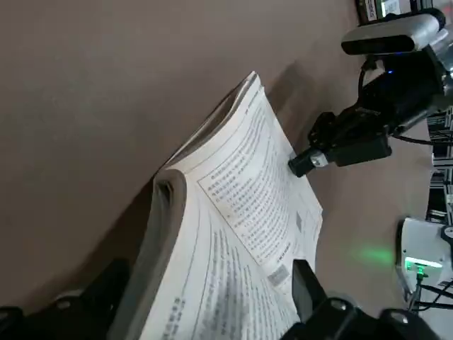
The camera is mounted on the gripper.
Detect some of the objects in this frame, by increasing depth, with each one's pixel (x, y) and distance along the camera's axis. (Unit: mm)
- white electronic device: [411, 32], 253 mm
- white electronic device: [422, 246], 696 mm

